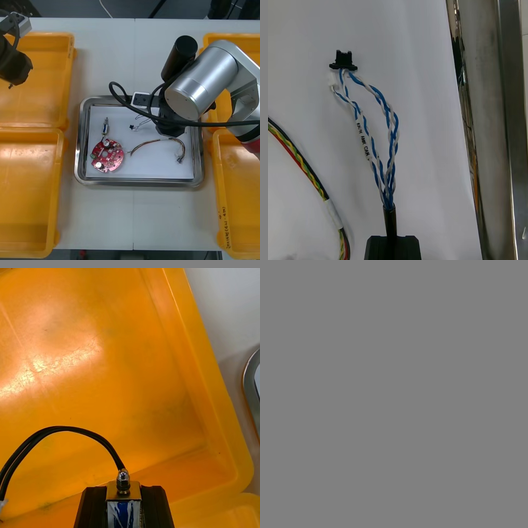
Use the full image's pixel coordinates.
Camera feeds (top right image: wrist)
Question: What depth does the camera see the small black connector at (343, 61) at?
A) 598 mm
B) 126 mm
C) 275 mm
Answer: B

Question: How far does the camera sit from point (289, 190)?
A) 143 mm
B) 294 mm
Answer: A

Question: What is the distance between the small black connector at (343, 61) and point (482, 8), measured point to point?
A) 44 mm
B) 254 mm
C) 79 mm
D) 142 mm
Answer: C

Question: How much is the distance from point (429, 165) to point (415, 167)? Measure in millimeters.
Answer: 10 mm.

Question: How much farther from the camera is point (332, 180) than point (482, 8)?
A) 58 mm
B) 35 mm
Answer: B

